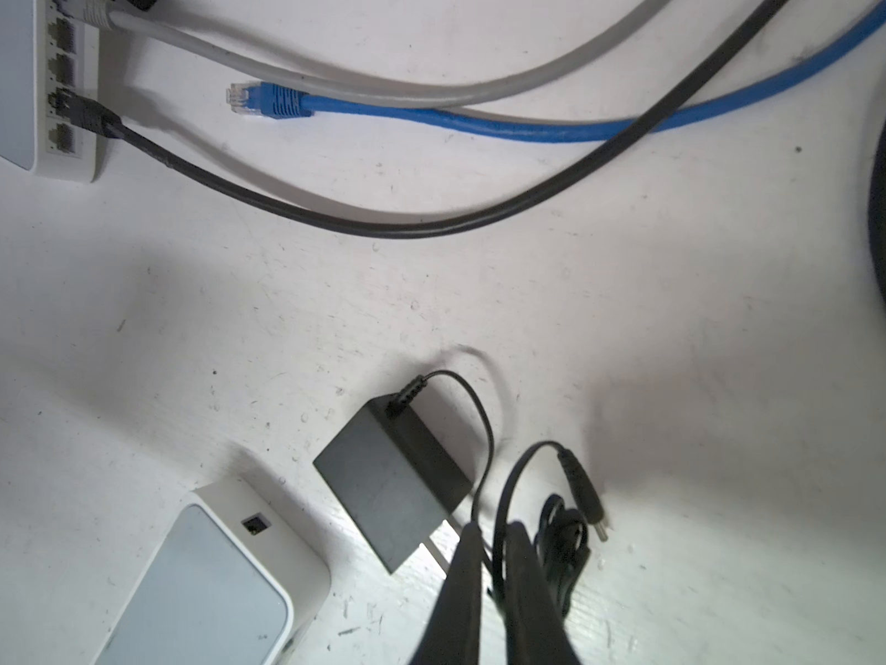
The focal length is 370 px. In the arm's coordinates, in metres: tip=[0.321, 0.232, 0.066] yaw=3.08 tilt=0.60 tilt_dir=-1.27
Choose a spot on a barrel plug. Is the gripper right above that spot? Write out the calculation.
Barrel plug: at (581, 489)
Spot straight below the gripper: (521, 477)
Gap right in the picture ≈ 0.023 m
Gap up in the picture ≈ -0.001 m
Picture right, in the arm's axes = (cos(yaw), sin(yaw)) = (cos(3.08), sin(3.08)) = (-0.998, 0.062)
Picture up, in the arm's axes = (-sin(yaw), cos(yaw)) = (-0.062, -0.998)
Move = gap right · picture right + gap up · picture up = 0.023 · (-0.998, 0.062) + (-0.001) · (-0.062, -0.998) = (-0.023, 0.002) m
Target = tip + move = (0.321, 0.232) + (-0.023, 0.002) = (0.298, 0.234) m
Distance to move = √((-0.023)² + 0.002²) = 0.023 m
Lined up (within 0.02 m)? 0.023 ≥ 0.02, so no
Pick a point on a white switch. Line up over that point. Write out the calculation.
White switch: at (217, 581)
Spot straight below the gripper: (521, 477)
Gap right in the picture ≈ -0.123 m
Gap up in the picture ≈ -0.041 m
Picture right, in the arm's axes = (cos(yaw), sin(yaw)) = (cos(3.08), sin(3.08)) = (-0.998, 0.062)
Picture up, in the arm's axes = (-sin(yaw), cos(yaw)) = (-0.062, -0.998)
Move = gap right · picture right + gap up · picture up = -0.123 · (-0.998, 0.062) + (-0.041) · (-0.062, -0.998) = (0.125, 0.033) m
Target = tip + move = (0.321, 0.232) + (0.125, 0.033) = (0.446, 0.265) m
Distance to move = √(0.125² + 0.033²) = 0.129 m
Lined up before the move (within 0.02 m)? 0.129 ≥ 0.02, so no
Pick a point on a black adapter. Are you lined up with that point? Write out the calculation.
Black adapter: at (389, 478)
Spot straight below the gripper: (521, 477)
Gap right in the picture ≈ -0.044 m
Gap up in the picture ≈ 0.003 m
Picture right, in the arm's axes = (cos(yaw), sin(yaw)) = (cos(3.08), sin(3.08)) = (-0.998, 0.062)
Picture up, in the arm's axes = (-sin(yaw), cos(yaw)) = (-0.062, -0.998)
Move = gap right · picture right + gap up · picture up = -0.044 · (-0.998, 0.062) + 0.003 · (-0.062, -0.998) = (0.044, -0.006) m
Target = tip + move = (0.321, 0.232) + (0.044, -0.006) = (0.365, 0.226) m
Distance to move = √(0.044² + (-0.006)²) = 0.044 m
Lined up (within 0.02 m)? 0.044 ≥ 0.02, so no
